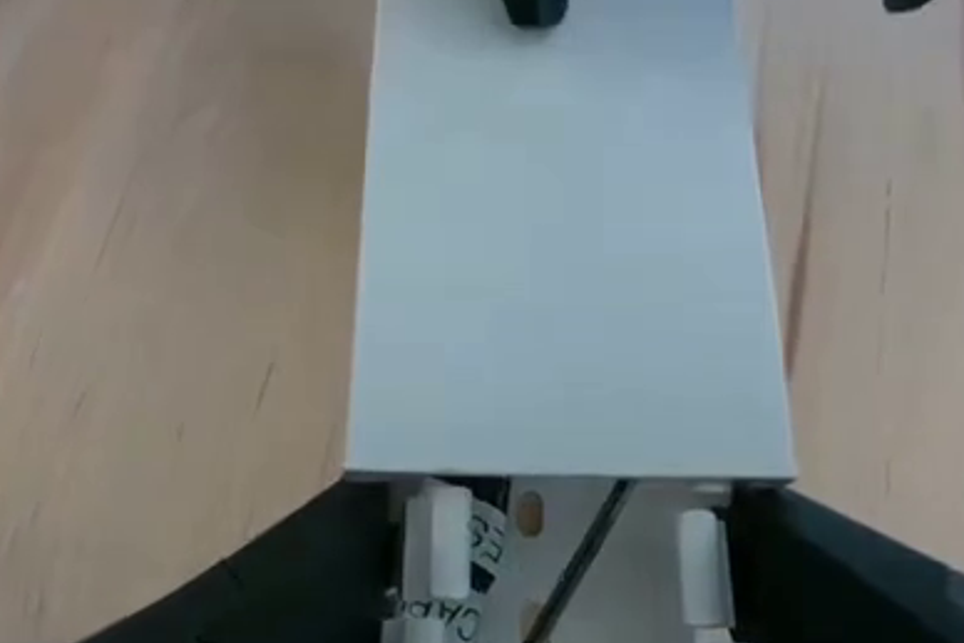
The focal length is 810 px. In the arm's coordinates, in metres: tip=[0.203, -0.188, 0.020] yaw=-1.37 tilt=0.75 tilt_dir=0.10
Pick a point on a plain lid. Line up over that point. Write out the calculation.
Plain lid: pixel (555, 229)
Spot straight below the gripper: (526, 501)
Offset right in the image ≈ 0.002 m
Offset up in the image ≈ 0.029 m
Image right, in the arm's axes = (cos(yaw), sin(yaw)) = (cos(-1.37), sin(-1.37)) = (0.199, -0.980)
Image up, in the arm's axes = (-sin(yaw), cos(yaw)) = (0.980, 0.199)
Move = offset right × image right + offset up × image up = 0.002 × (0.199, -0.980) + 0.029 × (0.980, 0.199) = (0.029, 0.004) m
New position = tip + move = (0.203, -0.188) + (0.029, 0.004) = (0.232, -0.184) m
Distance to move = √(0.029² + 0.004²) = 0.029 m
Lined up before moving (within 0.02 m)? 0.029 ≥ 0.02, so no
